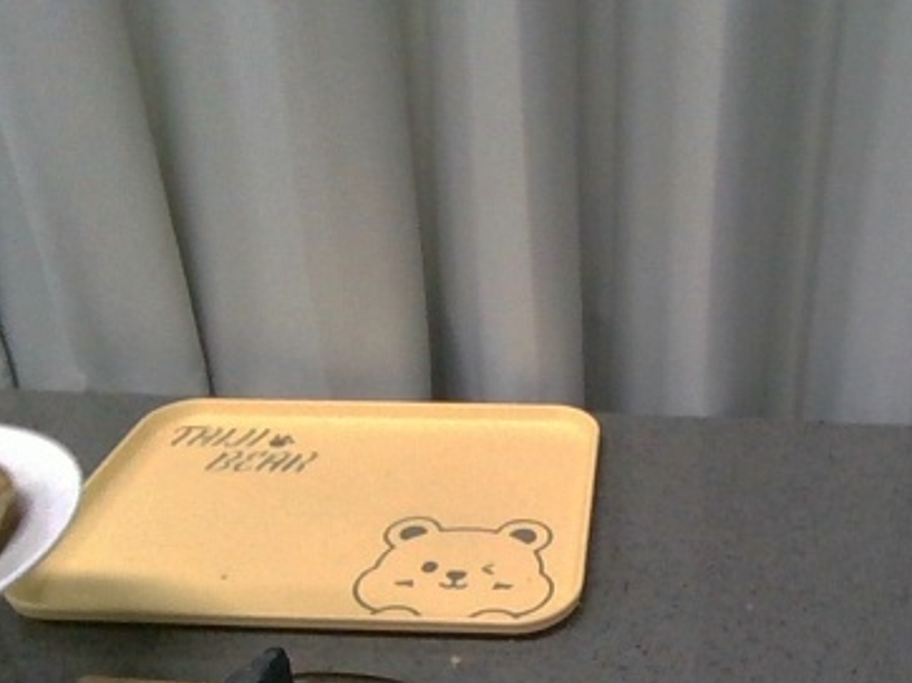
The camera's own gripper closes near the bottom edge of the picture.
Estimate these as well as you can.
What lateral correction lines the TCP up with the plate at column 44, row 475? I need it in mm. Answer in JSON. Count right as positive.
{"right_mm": -238}
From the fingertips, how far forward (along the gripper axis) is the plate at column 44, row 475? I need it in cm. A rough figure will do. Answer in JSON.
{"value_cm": 27}
